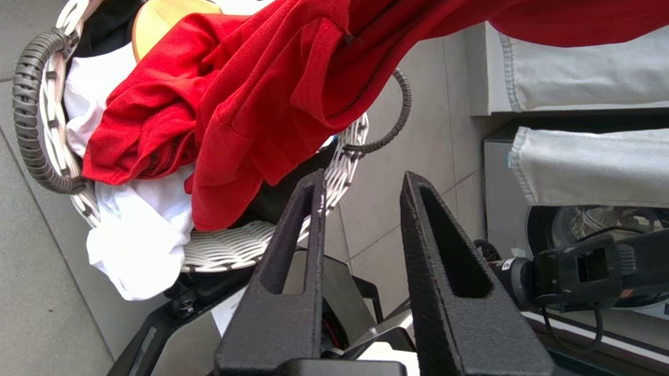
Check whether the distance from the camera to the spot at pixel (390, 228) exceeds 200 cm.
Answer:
Nope
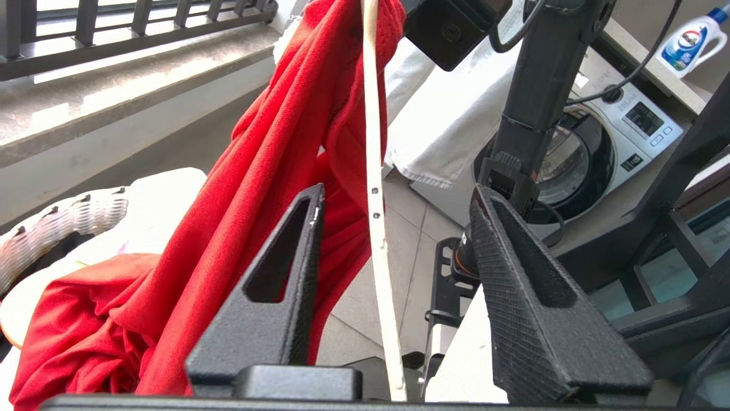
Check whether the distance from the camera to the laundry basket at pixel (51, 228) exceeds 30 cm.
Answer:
Yep
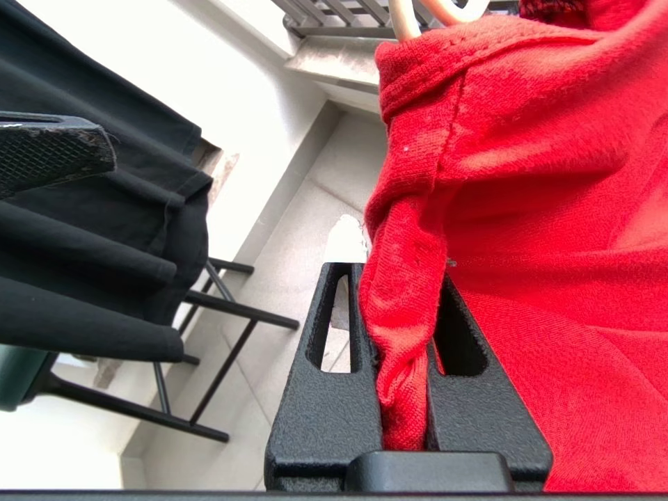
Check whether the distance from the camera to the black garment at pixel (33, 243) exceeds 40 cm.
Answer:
Yep
